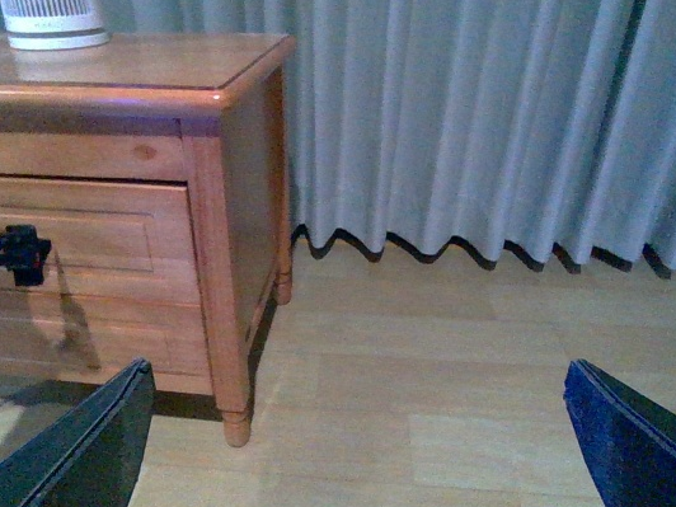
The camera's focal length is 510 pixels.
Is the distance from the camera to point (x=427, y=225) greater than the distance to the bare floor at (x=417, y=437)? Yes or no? Yes
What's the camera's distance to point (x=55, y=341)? 60.6 centimetres
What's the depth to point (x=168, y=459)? 69.3 centimetres
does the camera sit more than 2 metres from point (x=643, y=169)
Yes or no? No
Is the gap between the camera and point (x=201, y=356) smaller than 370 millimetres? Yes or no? No
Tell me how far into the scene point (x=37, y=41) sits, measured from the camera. 63.0 centimetres
